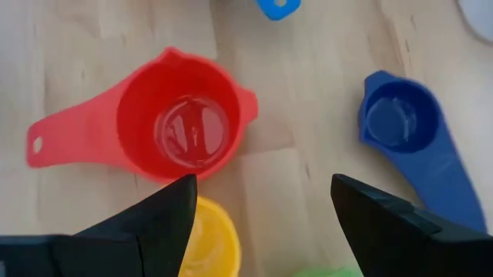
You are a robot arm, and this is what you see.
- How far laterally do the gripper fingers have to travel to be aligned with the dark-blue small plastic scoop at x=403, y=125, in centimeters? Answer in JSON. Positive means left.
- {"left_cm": -10.3}
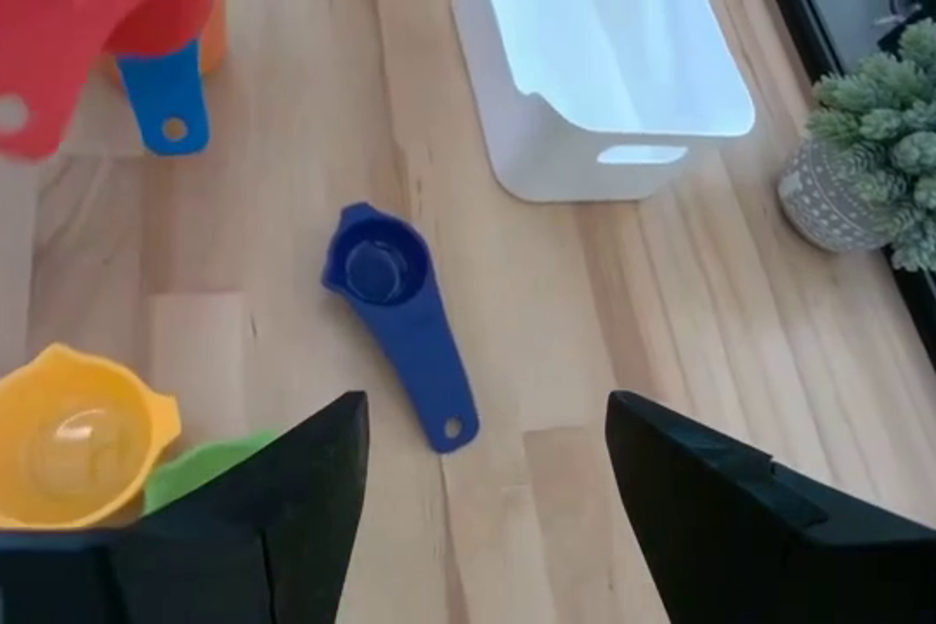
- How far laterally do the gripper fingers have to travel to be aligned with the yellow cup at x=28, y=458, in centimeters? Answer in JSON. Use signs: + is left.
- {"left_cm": 18.1}
